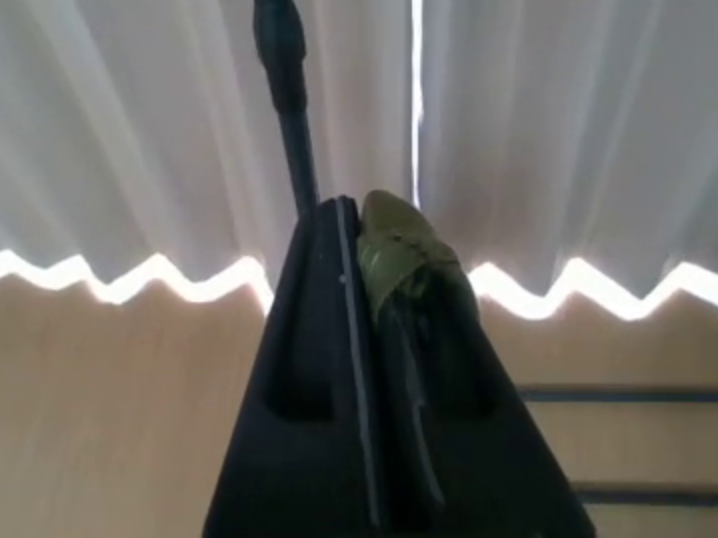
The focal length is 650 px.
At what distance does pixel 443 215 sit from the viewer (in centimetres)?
104.0

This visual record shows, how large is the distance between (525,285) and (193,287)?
0.620 meters

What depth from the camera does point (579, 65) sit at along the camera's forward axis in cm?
77.7

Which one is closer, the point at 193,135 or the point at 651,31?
the point at 651,31

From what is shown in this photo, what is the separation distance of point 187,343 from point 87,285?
0.261m

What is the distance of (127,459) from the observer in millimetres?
1090

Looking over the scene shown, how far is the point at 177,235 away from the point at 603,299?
2.518ft

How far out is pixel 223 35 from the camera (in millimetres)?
754

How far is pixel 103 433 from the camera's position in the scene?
3.656 feet

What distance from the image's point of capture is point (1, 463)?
109.3cm

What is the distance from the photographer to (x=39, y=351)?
120.4 cm

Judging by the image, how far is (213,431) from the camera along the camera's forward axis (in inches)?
43.80

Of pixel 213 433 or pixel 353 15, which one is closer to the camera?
pixel 353 15

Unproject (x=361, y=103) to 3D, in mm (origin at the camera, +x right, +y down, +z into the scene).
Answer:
(-1, -219, 854)

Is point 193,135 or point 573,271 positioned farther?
point 573,271

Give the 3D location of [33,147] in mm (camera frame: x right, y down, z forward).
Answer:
(-502, -188, 955)

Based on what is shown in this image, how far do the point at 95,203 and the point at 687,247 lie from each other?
96.6 cm

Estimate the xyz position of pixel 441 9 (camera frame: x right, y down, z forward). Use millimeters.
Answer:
(87, -285, 712)

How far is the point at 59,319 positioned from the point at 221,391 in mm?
373

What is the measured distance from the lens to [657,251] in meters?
1.074

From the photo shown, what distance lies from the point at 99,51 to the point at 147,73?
6.4 centimetres

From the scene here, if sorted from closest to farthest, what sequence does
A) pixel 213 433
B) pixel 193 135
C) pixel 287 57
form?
pixel 287 57, pixel 193 135, pixel 213 433

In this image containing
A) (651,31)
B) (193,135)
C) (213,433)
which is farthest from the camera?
(213,433)
